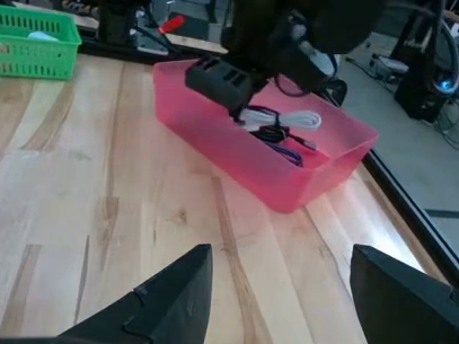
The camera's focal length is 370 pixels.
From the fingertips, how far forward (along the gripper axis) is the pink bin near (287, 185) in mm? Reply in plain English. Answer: About 260 mm, forward only.
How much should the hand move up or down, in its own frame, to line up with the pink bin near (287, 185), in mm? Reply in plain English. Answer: The gripper should go 63 mm down.
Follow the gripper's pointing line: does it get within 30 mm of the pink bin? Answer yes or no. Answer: no
